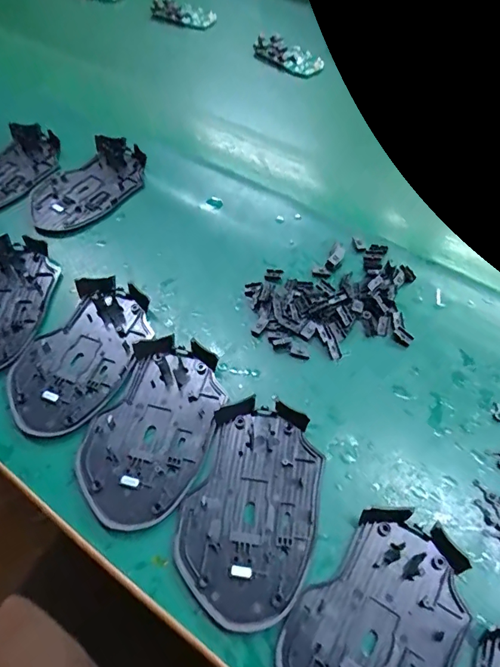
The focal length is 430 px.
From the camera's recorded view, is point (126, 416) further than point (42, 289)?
No

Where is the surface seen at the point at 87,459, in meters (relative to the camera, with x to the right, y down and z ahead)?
(-0.099, 0.077, 0.263)

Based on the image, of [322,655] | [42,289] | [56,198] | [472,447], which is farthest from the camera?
[56,198]

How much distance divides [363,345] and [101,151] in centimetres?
29.8

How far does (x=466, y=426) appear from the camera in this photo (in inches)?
10.63

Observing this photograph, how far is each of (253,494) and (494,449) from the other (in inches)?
5.82

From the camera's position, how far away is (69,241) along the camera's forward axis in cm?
35.7

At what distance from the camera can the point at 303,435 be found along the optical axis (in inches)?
10.53

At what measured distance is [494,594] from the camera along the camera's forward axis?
0.223 m

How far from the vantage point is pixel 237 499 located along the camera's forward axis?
0.250 m

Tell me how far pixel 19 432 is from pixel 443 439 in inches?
10.46

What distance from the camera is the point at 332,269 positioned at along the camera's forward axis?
33.3 cm

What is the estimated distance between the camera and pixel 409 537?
9.32 inches

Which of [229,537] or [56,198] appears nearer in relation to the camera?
[229,537]

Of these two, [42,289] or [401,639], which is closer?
[401,639]

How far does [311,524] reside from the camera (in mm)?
242

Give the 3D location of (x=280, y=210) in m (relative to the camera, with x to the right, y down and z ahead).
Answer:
(0.027, -0.107, 0.376)

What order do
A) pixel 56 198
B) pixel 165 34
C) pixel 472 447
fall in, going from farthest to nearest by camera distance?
pixel 165 34, pixel 56 198, pixel 472 447

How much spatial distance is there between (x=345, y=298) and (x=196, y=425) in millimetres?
142

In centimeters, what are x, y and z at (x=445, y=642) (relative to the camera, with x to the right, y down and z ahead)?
(9.5, 15.1, 21.1)

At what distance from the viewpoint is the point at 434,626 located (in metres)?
0.214

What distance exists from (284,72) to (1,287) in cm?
41.2

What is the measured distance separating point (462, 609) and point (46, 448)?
248mm
